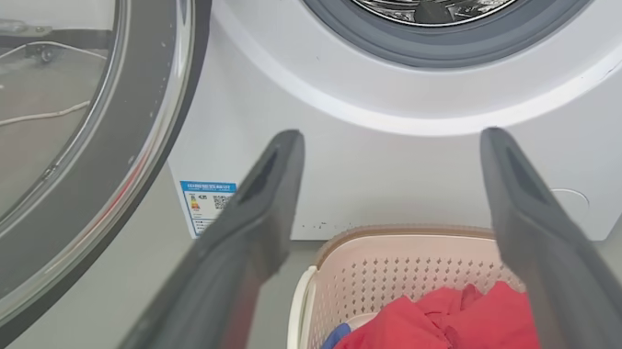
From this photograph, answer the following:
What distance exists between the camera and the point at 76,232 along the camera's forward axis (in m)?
0.30

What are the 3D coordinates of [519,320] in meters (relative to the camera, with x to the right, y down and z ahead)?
(0.217, 0.156, 0.463)

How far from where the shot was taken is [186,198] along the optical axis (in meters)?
0.63

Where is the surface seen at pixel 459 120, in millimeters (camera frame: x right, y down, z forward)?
(172, -61, 508)

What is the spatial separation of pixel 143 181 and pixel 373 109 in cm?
27.0

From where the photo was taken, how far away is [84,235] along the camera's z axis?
30.0 centimetres

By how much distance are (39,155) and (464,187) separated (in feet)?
1.46

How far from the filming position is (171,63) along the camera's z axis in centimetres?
33.9

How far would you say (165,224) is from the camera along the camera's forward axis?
29.75 inches

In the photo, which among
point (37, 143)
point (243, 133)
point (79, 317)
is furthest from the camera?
point (79, 317)

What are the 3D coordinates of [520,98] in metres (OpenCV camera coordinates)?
(0.238, -0.085, 0.481)

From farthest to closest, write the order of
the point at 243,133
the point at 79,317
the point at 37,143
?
1. the point at 79,317
2. the point at 243,133
3. the point at 37,143

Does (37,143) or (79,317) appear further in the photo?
(79,317)

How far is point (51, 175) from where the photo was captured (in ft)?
1.06

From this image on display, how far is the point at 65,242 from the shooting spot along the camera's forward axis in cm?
29.8

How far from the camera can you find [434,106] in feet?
1.65

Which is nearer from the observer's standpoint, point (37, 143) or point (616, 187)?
point (37, 143)

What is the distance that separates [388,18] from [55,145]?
1.067 ft

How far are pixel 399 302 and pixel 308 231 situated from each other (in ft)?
0.60

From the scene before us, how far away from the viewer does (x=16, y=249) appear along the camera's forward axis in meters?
0.30

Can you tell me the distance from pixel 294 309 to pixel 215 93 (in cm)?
23.6

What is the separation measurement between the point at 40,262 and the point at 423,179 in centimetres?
40.0

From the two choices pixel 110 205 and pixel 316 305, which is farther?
pixel 316 305
